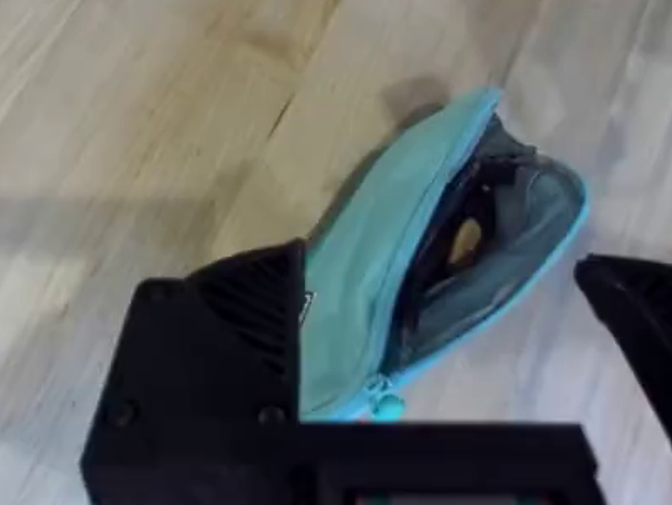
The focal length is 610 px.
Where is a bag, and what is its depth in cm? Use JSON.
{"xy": [458, 220], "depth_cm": 39.1}
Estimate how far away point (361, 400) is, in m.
0.31
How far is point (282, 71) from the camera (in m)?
0.41
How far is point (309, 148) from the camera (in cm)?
40.5
